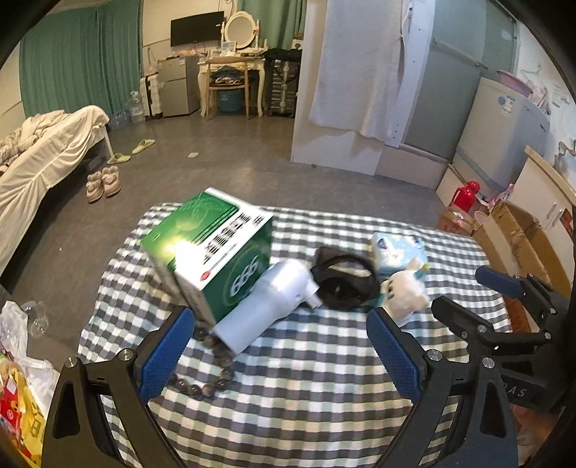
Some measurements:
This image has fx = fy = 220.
In terms of distance to the camera, which is greater: the spot at pixel (196, 106) or the spot at pixel (118, 156)? the spot at pixel (196, 106)
How far does the camera sit from the spot at pixel (382, 137) (mm)? approx. 1180 millimetres
How far does the camera sit from the spot at pixel (217, 303) (mm)? approx. 160 millimetres
